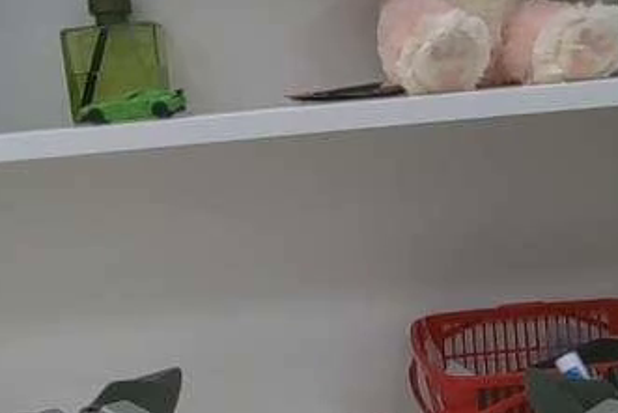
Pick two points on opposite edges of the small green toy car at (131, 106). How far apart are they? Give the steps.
True size ≈ 7.6 cm
Edges: (82, 111), (186, 101)
Size in the image = sqrt((186 - 82)^2 + (111 - 101)^2) = 104 px
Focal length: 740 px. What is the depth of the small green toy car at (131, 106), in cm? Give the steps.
Depth = focal length * true size / size in the image = 740 * 7.6 / 104 = 54.1 cm
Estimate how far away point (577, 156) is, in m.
0.741
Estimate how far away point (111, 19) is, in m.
0.681
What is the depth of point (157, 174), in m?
0.740
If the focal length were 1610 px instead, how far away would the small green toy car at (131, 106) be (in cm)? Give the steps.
Depth = focal length * true size / size in the image = 1610 * 7.6 / 104 = 117.7 cm
